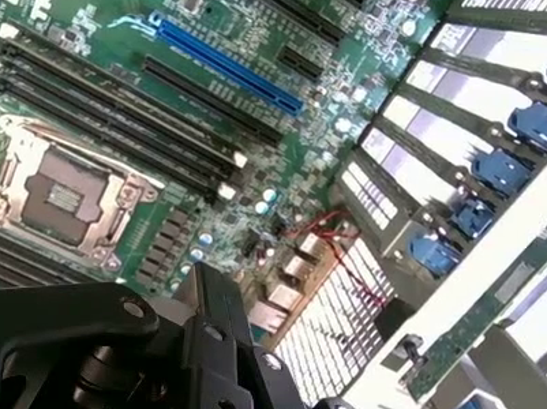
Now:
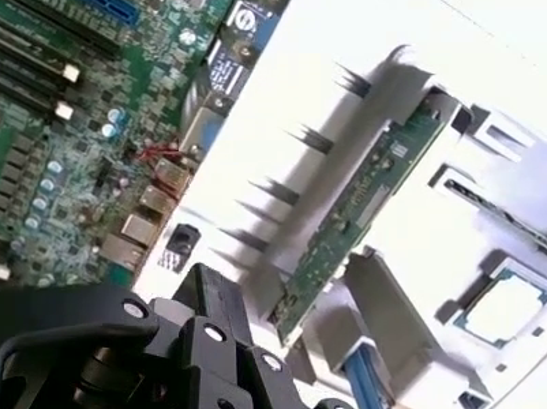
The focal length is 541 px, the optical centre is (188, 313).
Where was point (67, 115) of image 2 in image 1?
[229, 195]
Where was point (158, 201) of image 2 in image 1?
[302, 270]
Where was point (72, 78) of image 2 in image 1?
[240, 164]
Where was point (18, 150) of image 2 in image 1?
[171, 222]
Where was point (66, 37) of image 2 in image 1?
[231, 124]
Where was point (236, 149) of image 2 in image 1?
[472, 276]
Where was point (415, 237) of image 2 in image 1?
hidden
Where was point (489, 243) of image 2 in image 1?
out of view
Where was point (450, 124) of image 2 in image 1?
out of view
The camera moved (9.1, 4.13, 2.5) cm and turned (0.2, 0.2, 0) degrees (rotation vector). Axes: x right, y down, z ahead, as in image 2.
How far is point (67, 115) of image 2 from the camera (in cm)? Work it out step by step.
Match in image 1: (229, 195)
Lens distortion: small
Corrected for the turn = (229, 195) rotated by (-0.2, -0.2, 0) degrees = (227, 197)
Shift in x = 227 - 67 = 160 px
Pixels from centre = 227 - 188 = 39 px
Depth = (focal length × move right - pixels from centre × move ahead) / shift = (541 × 9.1 - 39 × 2.5) / 160 = (4923.1 - 97.5) / 160 = 4825.6 / 160 = 30.2 cm
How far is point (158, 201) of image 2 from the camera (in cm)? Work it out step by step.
Match in image 1: (302, 270)
Lens distortion: small
Corrected for the turn = (302, 270) rotated by (-0.2, -0.2, 0) degrees = (300, 272)
Shift in x = 300 - 158 = 142 px
Pixels from centre = 300 - 188 = 112 px
Depth = (focal length × move right - pixels from centre × move ahead) / shift = (541 × 9.1 - 112 × 2.5) / 142 = (4923.1 - 280) / 142 = 4643.1 / 142 = 32.7 cm
